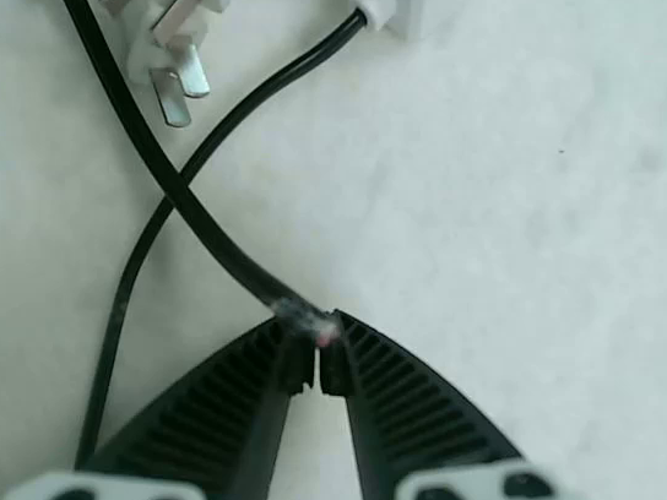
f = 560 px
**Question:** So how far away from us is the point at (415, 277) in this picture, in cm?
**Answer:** 14.0 centimetres

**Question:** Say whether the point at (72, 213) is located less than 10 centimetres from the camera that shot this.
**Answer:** no

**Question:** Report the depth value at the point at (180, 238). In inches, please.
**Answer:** 5.5 inches

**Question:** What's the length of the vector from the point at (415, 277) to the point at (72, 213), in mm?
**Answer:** 87 millimetres

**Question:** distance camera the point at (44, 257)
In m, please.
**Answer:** 0.138 metres

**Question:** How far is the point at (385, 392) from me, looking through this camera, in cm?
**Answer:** 10.2 centimetres

